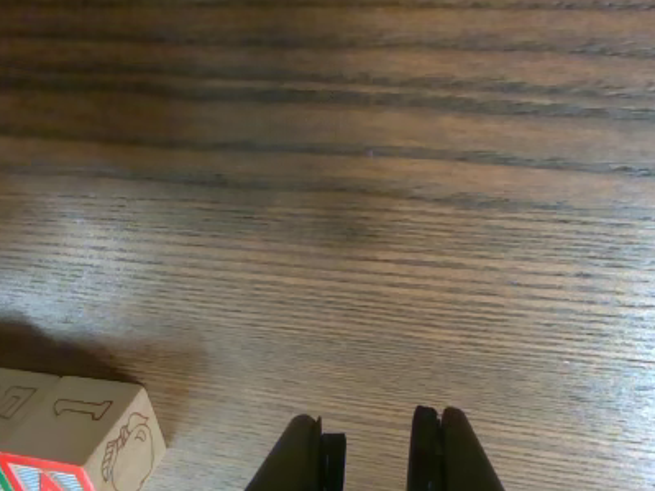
camera to the surface at (x=15, y=317) distance pls
A) 16 cm
B) 30 cm
C) 9 cm
D) 55 cm
A
Depth of the surface at (x=82, y=261) from the viewer?
A) 14 cm
B) 7 cm
C) 2 cm
D) 3 cm
A
Relative to the camera, is the surface at (x=636, y=78) farther off than the surface at (x=361, y=427)?
A) Yes
B) No
B
Can you tell if the surface at (x=575, y=435) is more than 30 cm away from the camera?
A) No
B) Yes
A
What is the distance between the camera and the surface at (x=174, y=416)?
A) 11 cm
B) 17 cm
B
The surface at (x=97, y=321) from the surface at (x=575, y=435), distance?
A) 47 cm
B) 13 cm
C) 25 cm
B
What's the 3D distance the surface at (x=15, y=317) to the surface at (x=361, y=427)?
A) 11 cm
B) 18 cm
C) 7 cm
D) 4 cm
A
